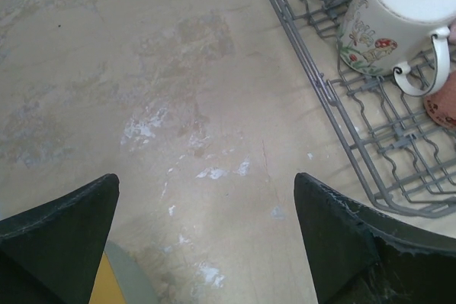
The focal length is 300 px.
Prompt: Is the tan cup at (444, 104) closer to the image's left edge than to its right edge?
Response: no

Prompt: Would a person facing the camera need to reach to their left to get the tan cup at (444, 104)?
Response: yes

